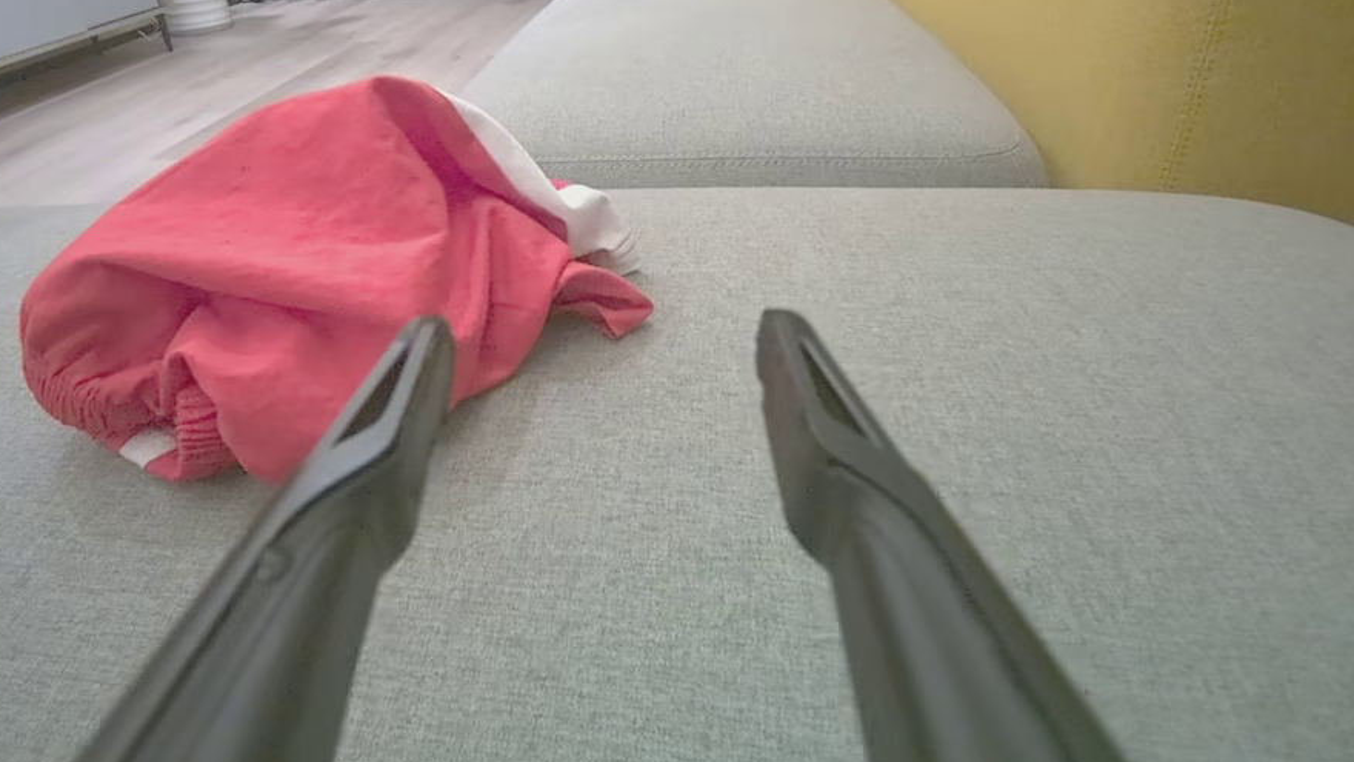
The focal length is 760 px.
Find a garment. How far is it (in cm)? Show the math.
Pixel: (363, 213)
Edges: (36, 395), (544, 178)
Span in the image = √((544 - 36)² + (395 - 178)²) = 552 px
True span ≈ 18.8 cm
Depth = focal length · true span / span in the image = 760 · 18.8 / 552 = 25.9 cm
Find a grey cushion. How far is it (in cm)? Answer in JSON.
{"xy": [719, 63], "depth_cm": 72.5}
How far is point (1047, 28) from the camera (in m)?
0.679
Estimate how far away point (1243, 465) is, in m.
0.228
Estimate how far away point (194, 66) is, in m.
2.616
